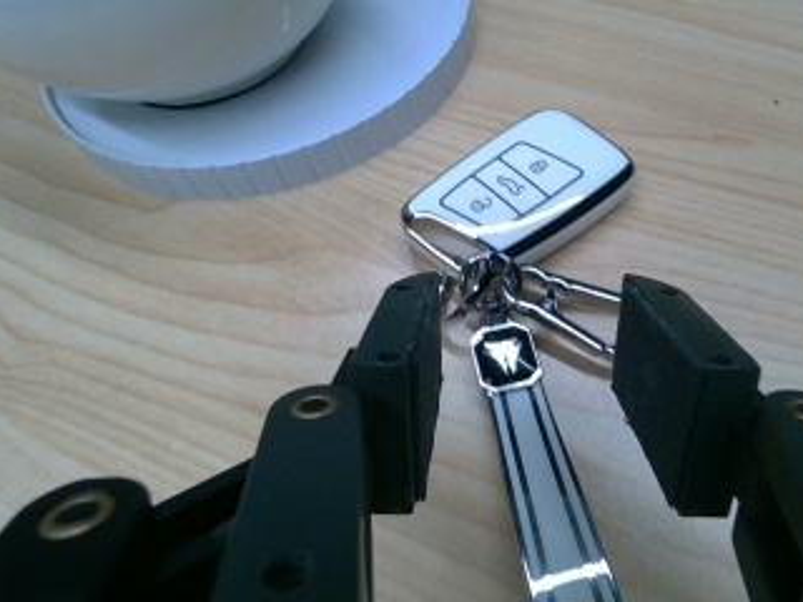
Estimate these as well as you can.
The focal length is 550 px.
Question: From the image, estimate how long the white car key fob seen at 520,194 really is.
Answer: That's around 6.4 centimeters.

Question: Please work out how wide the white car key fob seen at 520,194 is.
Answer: Probably around 4.0 centimeters.

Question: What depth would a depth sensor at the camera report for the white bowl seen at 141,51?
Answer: Looks like 14.6 centimeters.

